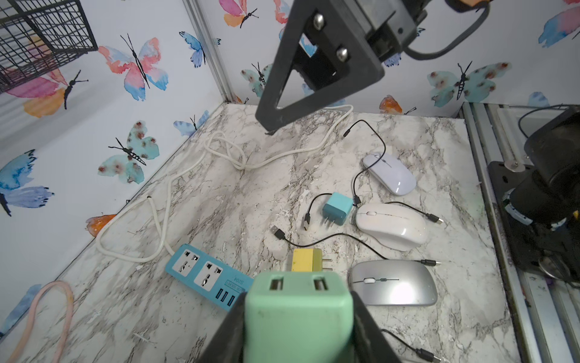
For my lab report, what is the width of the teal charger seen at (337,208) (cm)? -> Close to 4.2 centimetres.
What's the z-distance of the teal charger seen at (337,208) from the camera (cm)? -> Estimated at 35.6 centimetres.
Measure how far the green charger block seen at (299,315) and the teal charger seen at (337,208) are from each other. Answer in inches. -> The distance is about 11.6 inches.
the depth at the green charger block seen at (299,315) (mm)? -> Around 71 millimetres.
